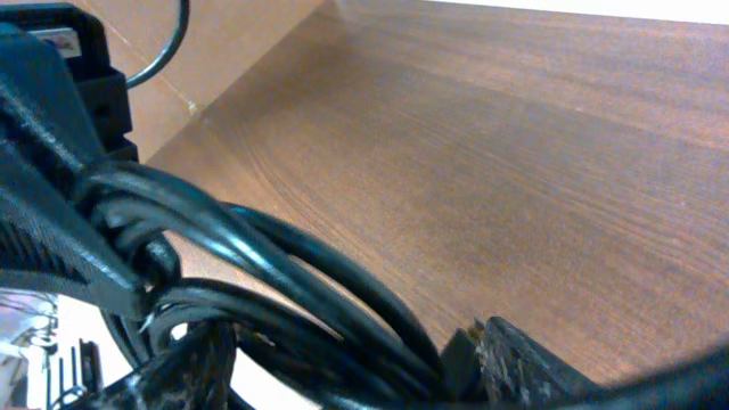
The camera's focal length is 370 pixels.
how far is it point column 193, row 116 to point column 504, row 141
A: 67.0 centimetres
B: 31.7 centimetres
C: 299.3 centimetres
D: 141.6 centimetres
-> A
Tell which is farther away: point column 473, row 309 or point column 314, row 164.
A: point column 314, row 164
B: point column 473, row 309
-> A
How far is point column 603, row 317 from point column 314, row 164?
A: 37.3 centimetres
B: 57.8 centimetres
-> A
Tell me how far into the scene point column 278, row 269 sits, measured from the camera.
A: 0.7 centimetres
B: 7.1 centimetres
C: 1.5 centimetres
D: 3.3 centimetres
-> B
Could you estimate how far point column 504, row 141 is from the camera?
A: 63.7 centimetres
B: 103.6 centimetres
C: 39.2 centimetres
D: 168.3 centimetres
-> C
Let me know whether point column 193, row 116 is farther from the camera than 45 centimetres.
A: No
B: Yes
-> B
Can you tell how far point column 409, row 210 is from the camera?
A: 10.7 centimetres
B: 20.6 centimetres
C: 39.6 centimetres
-> C
